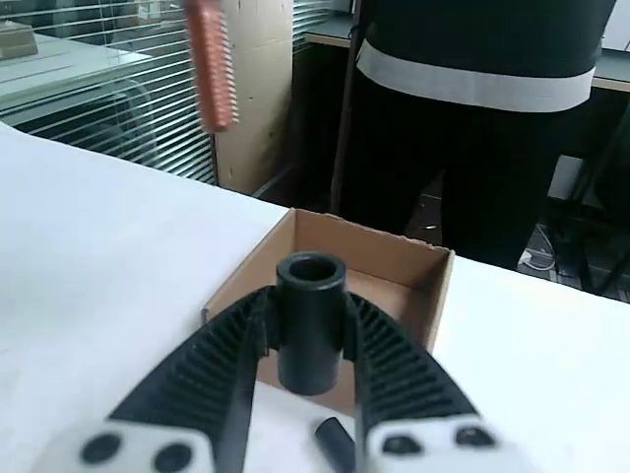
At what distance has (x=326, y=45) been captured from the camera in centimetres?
160.5

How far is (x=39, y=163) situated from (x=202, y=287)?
338 mm

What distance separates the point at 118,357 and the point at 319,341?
0.249 m

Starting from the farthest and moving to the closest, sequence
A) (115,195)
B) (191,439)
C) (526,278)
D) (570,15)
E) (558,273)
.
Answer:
(558,273), (570,15), (115,195), (526,278), (191,439)

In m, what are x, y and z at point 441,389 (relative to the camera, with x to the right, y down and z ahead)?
(0.024, 0.031, 0.091)

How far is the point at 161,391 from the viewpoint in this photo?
9.0 cm

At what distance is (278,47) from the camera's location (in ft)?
4.341

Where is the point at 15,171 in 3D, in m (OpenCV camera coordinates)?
(-0.377, -0.079, 0.543)

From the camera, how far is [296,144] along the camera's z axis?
5.255 feet

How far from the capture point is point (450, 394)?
9.0 centimetres

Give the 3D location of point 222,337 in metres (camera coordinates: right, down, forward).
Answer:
(-0.025, 0.025, 0.110)

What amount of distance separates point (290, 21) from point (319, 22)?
0.309 meters

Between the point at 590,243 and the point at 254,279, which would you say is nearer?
the point at 254,279

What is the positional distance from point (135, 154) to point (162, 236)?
2.156 feet

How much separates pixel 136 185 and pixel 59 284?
0.187m

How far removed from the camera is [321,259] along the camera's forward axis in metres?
0.142

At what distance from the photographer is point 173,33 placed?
39.81 inches

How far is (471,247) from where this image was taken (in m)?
0.860

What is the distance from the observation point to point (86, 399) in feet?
0.963

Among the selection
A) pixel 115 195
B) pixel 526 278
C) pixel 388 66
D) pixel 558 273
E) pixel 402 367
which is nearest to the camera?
pixel 402 367

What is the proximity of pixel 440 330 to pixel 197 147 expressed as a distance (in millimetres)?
965

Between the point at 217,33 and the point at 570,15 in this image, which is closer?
the point at 217,33
